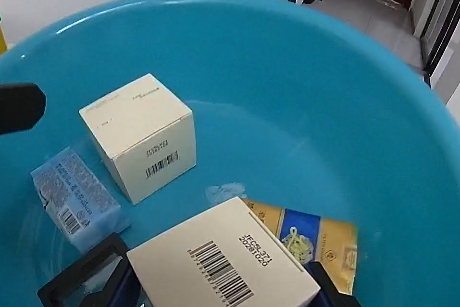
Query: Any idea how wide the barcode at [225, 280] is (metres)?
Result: 0.010
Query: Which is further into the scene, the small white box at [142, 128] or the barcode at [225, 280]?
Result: small white box
